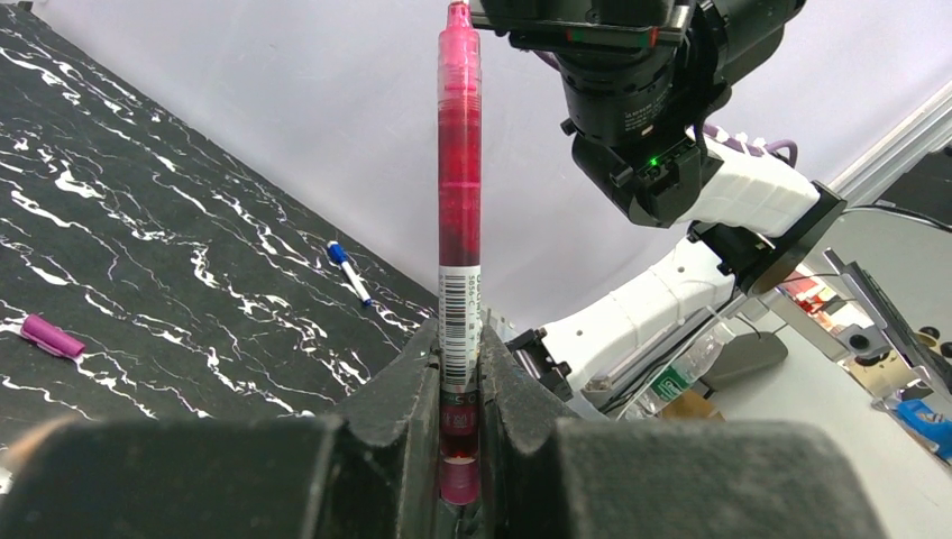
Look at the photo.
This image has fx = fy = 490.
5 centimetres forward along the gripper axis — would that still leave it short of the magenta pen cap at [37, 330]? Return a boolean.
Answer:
True
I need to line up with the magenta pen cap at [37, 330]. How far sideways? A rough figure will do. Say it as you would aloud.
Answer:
Thirty-one centimetres left
